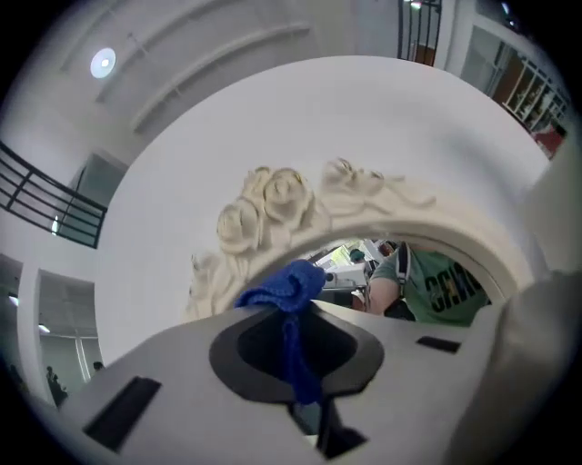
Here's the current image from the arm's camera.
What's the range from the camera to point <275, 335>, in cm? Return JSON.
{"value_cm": 8.3}

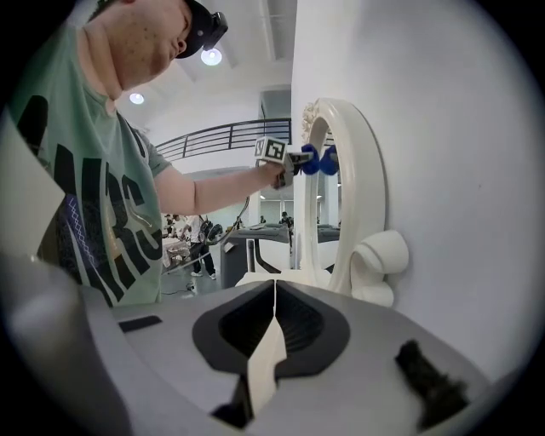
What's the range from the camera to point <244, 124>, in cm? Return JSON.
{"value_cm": 265.8}

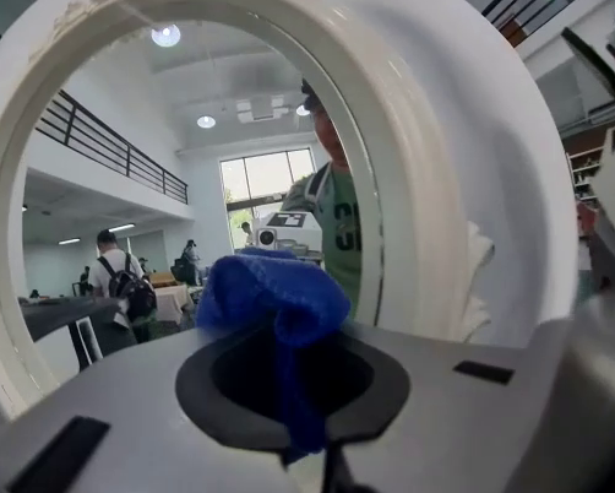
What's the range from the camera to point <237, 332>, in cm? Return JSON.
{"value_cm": 7.9}

